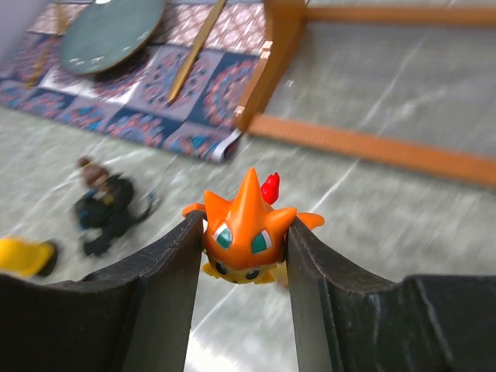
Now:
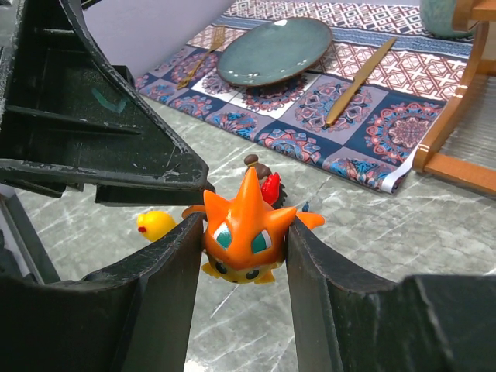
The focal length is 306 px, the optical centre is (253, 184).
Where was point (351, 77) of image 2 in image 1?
[191, 43]
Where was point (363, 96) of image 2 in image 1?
[202, 62]
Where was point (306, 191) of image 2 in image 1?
[154, 176]
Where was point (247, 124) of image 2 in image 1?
[97, 116]
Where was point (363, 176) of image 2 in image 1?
[197, 151]
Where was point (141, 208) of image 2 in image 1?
[5, 233]
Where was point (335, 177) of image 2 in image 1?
[180, 156]
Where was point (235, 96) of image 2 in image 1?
[84, 86]
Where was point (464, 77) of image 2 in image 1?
[267, 32]
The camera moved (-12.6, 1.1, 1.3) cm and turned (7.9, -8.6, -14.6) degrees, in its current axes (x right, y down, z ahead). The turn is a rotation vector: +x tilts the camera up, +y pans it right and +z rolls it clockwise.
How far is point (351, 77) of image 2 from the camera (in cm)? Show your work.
In image 1: (191, 43)
Lens distortion: small
With the camera's turn undone = (191, 43) rotated by (-7.9, 8.6, 14.6) degrees = (269, 88)
Parallax in x = 269 - 351 = -82 px
Pixels from centre = 269 - 253 = 16 px
Depth = (focal length × move right - pixels from centre × move ahead) / parallax = (306 × (-12.6) - 16 × 1.3) / (-82) = (-3855.6 - 20.8) / (-82) = -3876.4 / (-82) = 47.3 cm
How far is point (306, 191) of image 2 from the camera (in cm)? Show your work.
In image 1: (154, 176)
Lens distortion: small
With the camera's turn undone = (154, 176) rotated by (-7.9, 8.6, 14.6) degrees = (202, 199)
Parallax in x = 202 - 306 = -104 px
Pixels from centre = 202 - 253 = -51 px
Depth = (focal length × move right - pixels from centre × move ahead) / parallax = (306 × (-12.6) - (-51) × 1.3) / (-104) = (-3855.6 - (-66.3)) / (-104) = -3789.3 / (-104) = 36.4 cm
